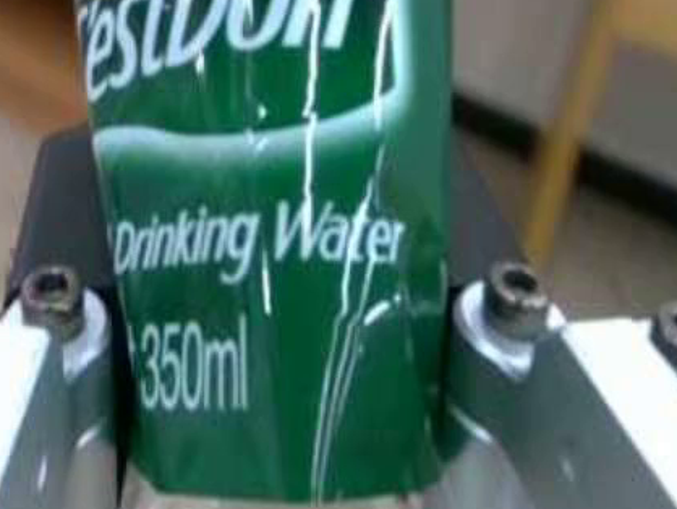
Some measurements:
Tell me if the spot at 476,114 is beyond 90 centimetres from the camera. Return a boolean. True
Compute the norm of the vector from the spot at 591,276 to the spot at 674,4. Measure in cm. Roughly 31.1 centimetres in a straight line.
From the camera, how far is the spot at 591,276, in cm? It's roughly 117.7 centimetres from the lens.
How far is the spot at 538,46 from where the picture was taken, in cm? About 130.8 centimetres from the camera.
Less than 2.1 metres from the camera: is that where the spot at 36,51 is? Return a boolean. True
